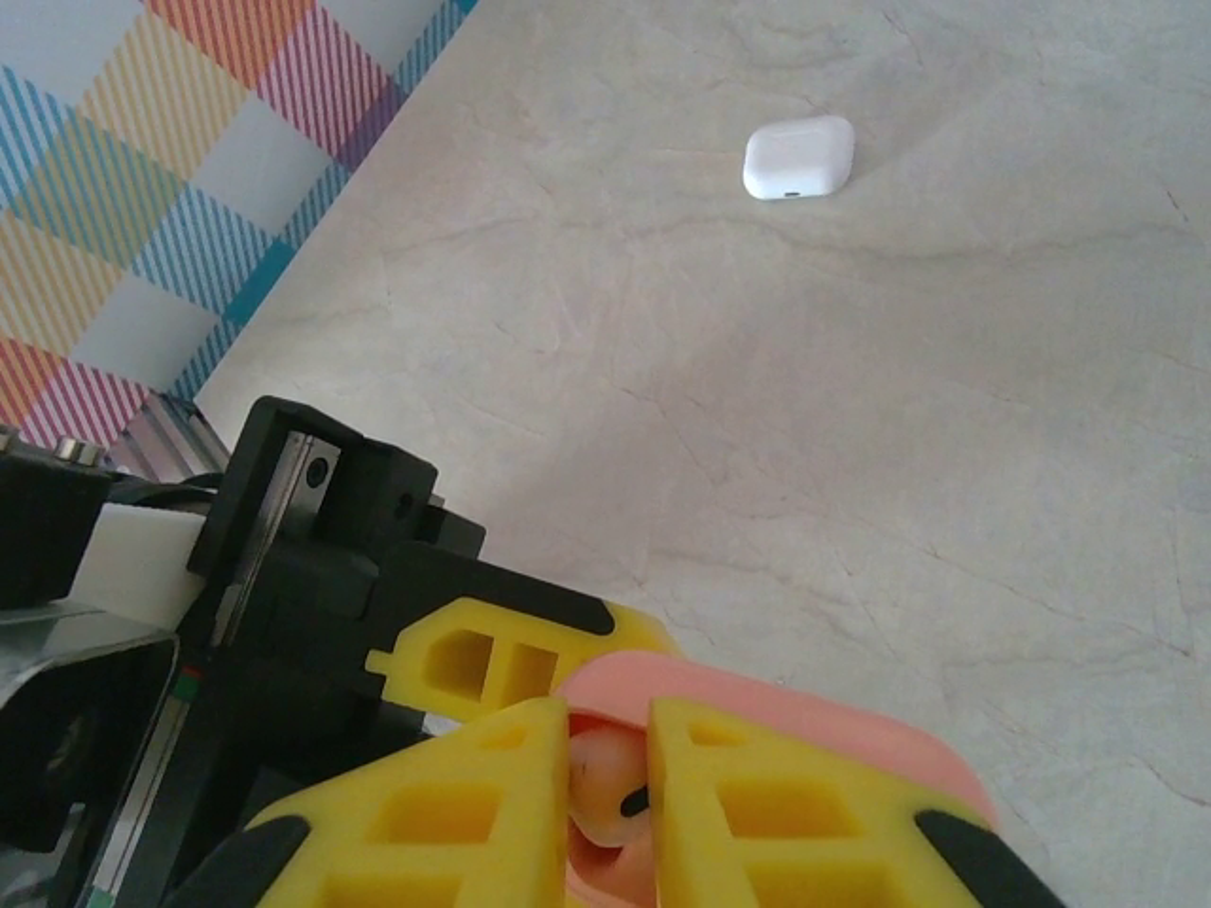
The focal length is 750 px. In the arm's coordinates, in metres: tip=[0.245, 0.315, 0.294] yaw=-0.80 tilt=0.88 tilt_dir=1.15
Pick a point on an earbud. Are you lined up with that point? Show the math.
Earbud: pixel (602, 780)
Where the gripper would land, going straight down: (619, 736)
Offset right in the image ≈ -0.004 m
Offset up in the image ≈ -0.006 m
Image right, in the arm's axes = (cos(yaw), sin(yaw)) = (cos(-0.80), sin(-0.80)) = (0.697, -0.717)
Image up, in the arm's axes = (-sin(yaw), cos(yaw)) = (0.717, 0.697)
Move = offset right * image right + offset up * image up = -0.004 * (0.697, -0.717) + (-0.006) * (0.717, 0.697) = (-0.007, -0.001) m
Target = tip + move = (0.245, 0.315) + (-0.007, -0.001) = (0.238, 0.314) m
Distance to move = sqrt((-0.007)^2 + (-0.001)^2) = 0.007 m
Lined up (within 0.02 m)? 0.007 < 0.02, so yes
